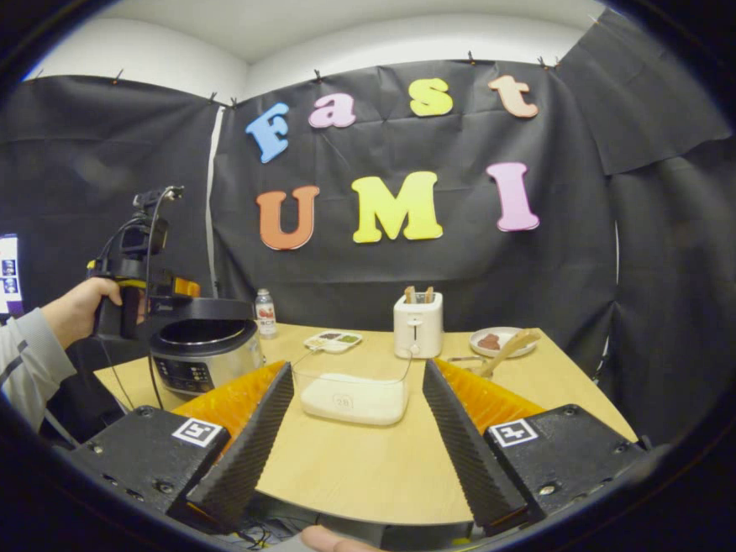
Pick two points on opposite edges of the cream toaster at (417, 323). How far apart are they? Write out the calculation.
True span ≈ 13.5 cm
Edge pixels: (393, 323), (443, 323)
Span in the image = 443 - 393 = 50 px
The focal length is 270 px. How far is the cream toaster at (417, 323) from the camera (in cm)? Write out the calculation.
Depth = focal length · true span / span in the image = 270 · 13.5 / 50 = 72.9 cm
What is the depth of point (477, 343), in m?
0.73
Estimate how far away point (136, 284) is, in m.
0.34
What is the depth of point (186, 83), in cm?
115.6
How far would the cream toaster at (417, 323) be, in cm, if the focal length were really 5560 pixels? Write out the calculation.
Depth = focal length · true span / span in the image = 5560 · 13.5 / 50 = 1501.2 cm
